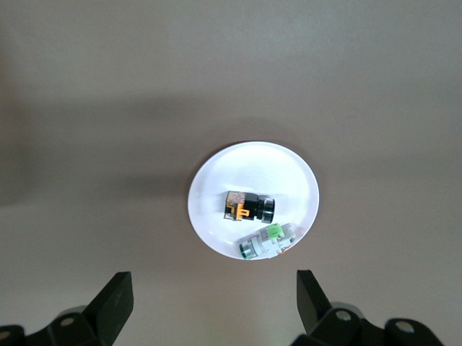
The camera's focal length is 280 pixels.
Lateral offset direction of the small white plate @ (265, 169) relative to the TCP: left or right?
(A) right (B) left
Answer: A
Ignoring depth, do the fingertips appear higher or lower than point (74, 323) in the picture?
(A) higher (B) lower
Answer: A
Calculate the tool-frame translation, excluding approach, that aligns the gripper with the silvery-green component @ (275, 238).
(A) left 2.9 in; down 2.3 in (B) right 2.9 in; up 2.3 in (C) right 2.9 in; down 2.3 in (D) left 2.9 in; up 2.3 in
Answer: C
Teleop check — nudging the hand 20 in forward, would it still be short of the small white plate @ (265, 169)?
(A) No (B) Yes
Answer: A
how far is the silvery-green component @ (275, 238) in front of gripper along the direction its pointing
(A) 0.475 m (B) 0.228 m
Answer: B
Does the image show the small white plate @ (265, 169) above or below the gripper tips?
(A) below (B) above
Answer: B
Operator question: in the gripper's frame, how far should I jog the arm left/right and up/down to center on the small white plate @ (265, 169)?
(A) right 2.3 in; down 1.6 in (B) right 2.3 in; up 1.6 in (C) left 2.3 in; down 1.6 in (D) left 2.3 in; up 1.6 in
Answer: B
